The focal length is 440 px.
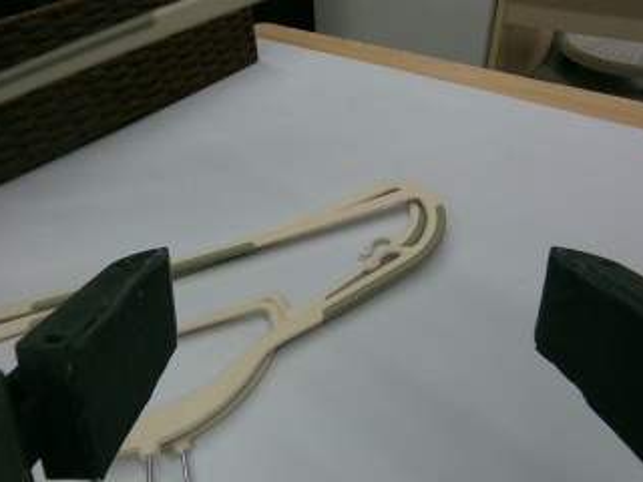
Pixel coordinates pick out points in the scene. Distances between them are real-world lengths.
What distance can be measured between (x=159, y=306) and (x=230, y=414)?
0.495 ft

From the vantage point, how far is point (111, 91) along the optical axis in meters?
0.43

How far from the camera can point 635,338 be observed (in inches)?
2.89

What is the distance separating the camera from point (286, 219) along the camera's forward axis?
0.33 meters

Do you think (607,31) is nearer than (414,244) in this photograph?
No

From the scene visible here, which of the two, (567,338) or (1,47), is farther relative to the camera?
(1,47)

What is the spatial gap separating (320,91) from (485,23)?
1.15m

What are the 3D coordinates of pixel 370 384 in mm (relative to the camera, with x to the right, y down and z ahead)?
(25, 74, 225)

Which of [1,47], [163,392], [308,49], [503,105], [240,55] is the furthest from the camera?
[308,49]

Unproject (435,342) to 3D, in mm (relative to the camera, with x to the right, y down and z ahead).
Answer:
(62, 56, 240)

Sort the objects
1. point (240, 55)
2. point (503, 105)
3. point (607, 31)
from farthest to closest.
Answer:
point (607, 31), point (240, 55), point (503, 105)

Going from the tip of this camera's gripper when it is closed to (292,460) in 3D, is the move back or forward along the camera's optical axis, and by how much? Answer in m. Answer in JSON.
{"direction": "forward", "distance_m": 0.089}

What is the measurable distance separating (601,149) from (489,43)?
48.23 inches

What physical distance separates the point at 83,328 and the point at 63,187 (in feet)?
1.24

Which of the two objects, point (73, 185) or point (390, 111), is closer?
point (73, 185)

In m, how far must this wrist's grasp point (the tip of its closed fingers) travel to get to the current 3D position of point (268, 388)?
0.14

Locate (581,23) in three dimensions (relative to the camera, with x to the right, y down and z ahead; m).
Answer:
(0.744, -0.625, 1.248)

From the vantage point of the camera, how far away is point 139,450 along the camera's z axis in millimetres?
207

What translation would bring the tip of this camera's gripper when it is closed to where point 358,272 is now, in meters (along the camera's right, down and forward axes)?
(0.016, 0.014, 0.170)

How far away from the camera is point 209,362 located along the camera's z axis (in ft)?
0.80

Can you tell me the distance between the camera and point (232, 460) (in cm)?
20.3

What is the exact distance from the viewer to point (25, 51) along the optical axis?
1.200ft

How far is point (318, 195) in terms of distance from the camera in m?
0.34

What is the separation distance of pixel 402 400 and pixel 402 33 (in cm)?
160.6

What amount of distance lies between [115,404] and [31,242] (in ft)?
1.07

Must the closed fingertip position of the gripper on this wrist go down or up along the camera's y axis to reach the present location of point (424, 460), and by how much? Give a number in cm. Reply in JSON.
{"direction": "down", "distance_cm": 9.3}

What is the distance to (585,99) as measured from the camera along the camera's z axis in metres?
0.45
